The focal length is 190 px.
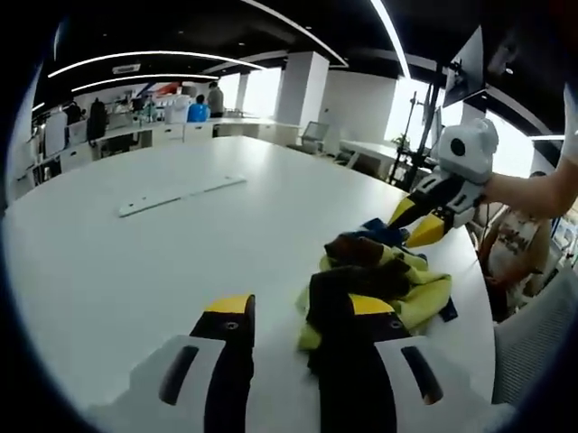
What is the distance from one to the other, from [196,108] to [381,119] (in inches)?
153.59

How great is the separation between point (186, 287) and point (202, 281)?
0.019 metres

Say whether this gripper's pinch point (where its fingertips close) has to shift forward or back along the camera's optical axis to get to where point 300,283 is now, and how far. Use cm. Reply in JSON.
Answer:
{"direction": "forward", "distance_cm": 7.0}

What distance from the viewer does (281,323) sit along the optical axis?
0.149 metres

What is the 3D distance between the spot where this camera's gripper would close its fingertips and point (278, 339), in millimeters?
55

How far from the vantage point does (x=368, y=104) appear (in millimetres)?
3845

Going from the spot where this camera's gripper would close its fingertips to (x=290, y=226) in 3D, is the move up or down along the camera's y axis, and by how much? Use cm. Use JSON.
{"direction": "up", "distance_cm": 3.2}

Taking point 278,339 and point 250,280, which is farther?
point 250,280

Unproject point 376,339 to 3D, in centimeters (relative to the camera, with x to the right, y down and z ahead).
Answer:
(3.3, 5.3, 6.3)

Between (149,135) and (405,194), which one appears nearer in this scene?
(405,194)

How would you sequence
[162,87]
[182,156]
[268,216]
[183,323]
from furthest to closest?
[162,87], [182,156], [268,216], [183,323]

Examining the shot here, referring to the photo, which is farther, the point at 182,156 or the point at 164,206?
the point at 182,156

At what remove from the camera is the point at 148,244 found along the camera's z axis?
7.63 inches

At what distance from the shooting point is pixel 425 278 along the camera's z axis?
0.446ft

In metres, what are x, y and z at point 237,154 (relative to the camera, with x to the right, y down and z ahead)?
(-0.217, -0.217, 0.643)

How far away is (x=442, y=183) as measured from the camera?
0.195 meters

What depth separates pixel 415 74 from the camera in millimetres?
2777

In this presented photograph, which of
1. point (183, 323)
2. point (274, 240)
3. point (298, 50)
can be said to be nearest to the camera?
point (183, 323)

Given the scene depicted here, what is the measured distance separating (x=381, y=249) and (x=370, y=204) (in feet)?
1.047

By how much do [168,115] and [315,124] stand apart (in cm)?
246.2

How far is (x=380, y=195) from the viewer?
0.510 m

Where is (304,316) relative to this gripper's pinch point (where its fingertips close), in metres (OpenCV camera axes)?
(0.009, 0.043, 0.035)

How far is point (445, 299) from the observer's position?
11.8 cm

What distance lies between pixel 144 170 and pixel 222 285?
0.472 meters

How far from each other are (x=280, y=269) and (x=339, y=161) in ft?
8.156

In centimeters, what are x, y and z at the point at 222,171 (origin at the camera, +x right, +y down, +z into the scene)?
(-19.4, -11.2, 46.2)

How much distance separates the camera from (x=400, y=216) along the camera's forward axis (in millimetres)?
202
